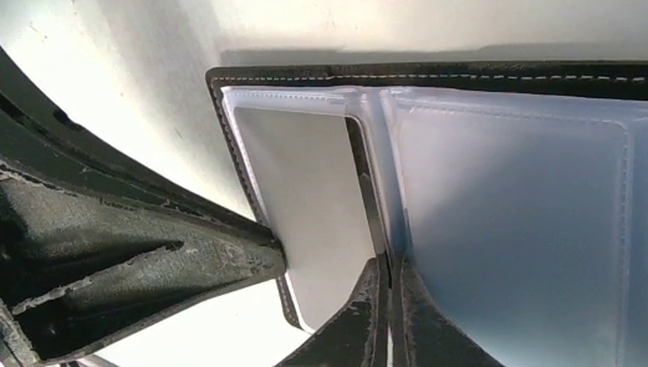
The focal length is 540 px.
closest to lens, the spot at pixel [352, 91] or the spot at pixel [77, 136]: the spot at pixel [352, 91]
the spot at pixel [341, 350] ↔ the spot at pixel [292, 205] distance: 9.9 cm
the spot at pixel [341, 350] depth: 8.3 cm
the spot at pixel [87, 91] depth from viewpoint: 28.9 cm
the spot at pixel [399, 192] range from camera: 14.0 cm
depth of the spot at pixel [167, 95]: 22.4 cm
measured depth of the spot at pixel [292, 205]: 17.9 cm
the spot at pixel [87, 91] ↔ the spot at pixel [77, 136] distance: 12.6 cm
